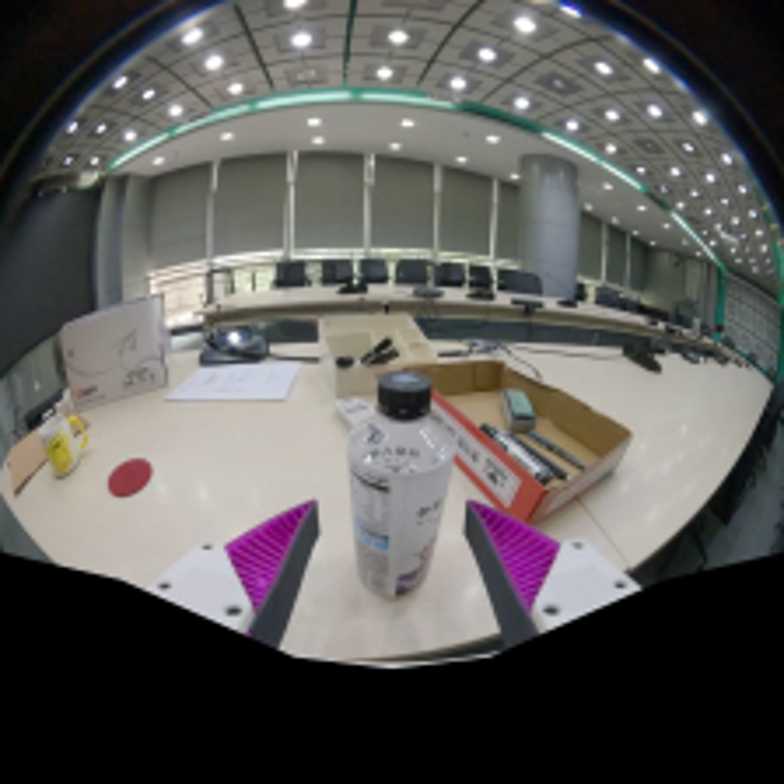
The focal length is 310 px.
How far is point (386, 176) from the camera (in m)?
4.518
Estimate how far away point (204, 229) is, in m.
3.804
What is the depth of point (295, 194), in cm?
416.6
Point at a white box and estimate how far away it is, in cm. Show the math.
Location: (341, 337)
Endpoints: (322, 358), (430, 346)
Size in pixels = sqrt((430 - 322)^2 + (358 - 346)^2) = 109 px
Physical size: about 22.9 cm
Distance from the camera = focal length * physical size / size in pixels = 310 * 22.9 / 109 = 65.1 cm
